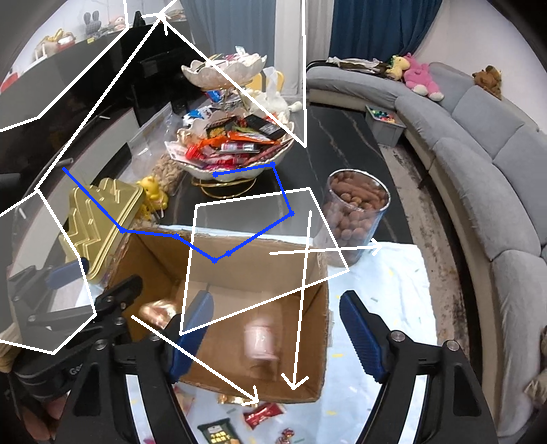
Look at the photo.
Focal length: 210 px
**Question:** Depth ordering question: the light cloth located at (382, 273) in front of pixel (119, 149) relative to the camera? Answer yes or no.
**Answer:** Yes.

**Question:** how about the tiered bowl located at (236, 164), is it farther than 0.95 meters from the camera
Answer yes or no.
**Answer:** No.

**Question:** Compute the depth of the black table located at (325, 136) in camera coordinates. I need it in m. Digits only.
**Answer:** 0.637

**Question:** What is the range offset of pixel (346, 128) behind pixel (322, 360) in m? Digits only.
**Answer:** 0.538

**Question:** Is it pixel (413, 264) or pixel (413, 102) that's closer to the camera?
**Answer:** pixel (413, 264)

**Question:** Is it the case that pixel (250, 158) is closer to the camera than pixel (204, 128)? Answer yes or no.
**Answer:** Yes.

